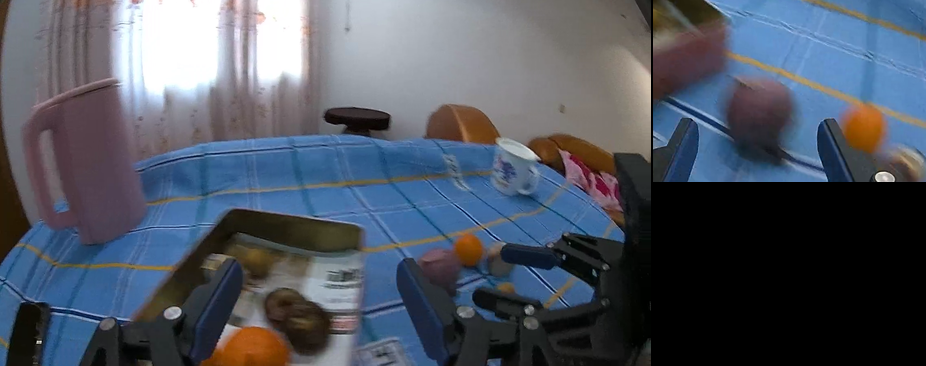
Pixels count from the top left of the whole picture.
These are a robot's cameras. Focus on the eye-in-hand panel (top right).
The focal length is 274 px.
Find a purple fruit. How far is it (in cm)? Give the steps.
Position in the image: (760, 110)
Edge pixels: (753, 144), (766, 78)
Apparent size = √((766 − 753)² + (144 − 78)²) = 67 px
Physical size ≈ 4.1 cm
Distance = focal length × physical size / apparent size = 274 × 4.1 / 67 = 16.8 cm
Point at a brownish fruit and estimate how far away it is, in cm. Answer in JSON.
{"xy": [907, 161], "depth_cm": 14.3}
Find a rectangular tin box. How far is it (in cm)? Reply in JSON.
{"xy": [682, 41], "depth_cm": 19.7}
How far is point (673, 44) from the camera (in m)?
0.192
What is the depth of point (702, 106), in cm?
20.7
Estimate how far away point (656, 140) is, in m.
0.174
